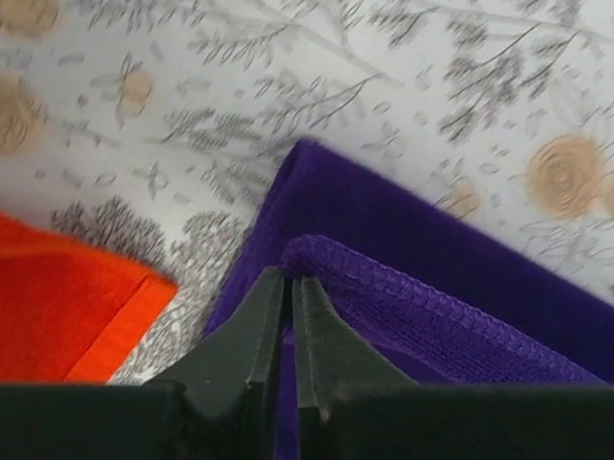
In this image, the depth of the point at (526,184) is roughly 25.8 cm.
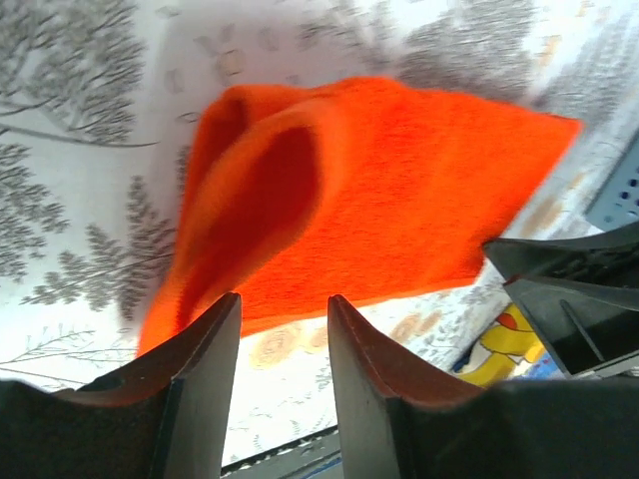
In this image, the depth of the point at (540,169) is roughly 27.5 cm.
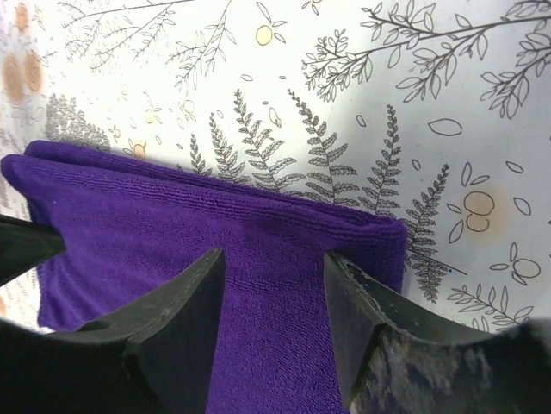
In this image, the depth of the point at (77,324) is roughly 28.6 cm.
